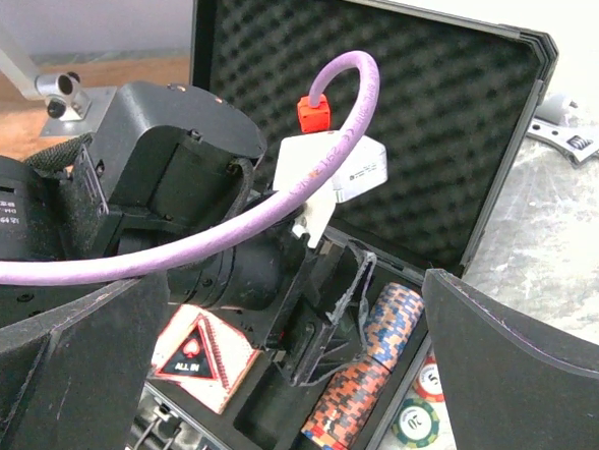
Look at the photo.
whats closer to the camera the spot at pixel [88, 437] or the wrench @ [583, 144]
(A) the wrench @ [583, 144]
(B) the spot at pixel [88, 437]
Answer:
B
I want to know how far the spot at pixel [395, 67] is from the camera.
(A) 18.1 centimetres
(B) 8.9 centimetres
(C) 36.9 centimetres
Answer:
C
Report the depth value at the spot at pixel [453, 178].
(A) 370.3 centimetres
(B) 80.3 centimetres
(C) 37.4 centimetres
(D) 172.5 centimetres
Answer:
C
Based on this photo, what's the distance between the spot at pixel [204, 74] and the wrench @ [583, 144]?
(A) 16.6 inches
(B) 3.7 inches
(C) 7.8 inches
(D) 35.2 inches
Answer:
A
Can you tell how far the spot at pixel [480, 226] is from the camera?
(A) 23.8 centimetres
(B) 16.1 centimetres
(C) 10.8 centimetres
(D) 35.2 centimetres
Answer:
D
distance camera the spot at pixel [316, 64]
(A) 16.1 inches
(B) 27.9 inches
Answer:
A
